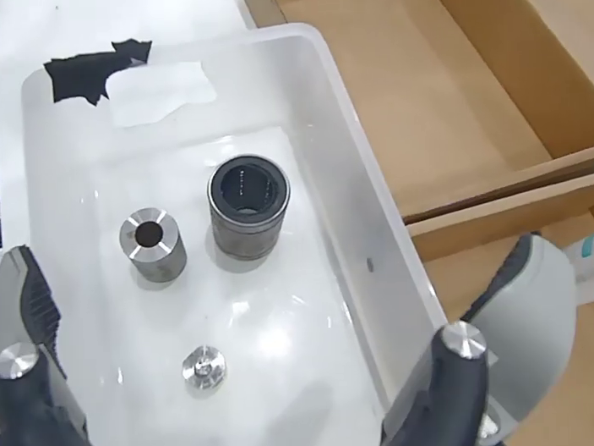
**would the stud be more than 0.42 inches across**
Yes

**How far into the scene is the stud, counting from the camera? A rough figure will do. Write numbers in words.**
Ten inches

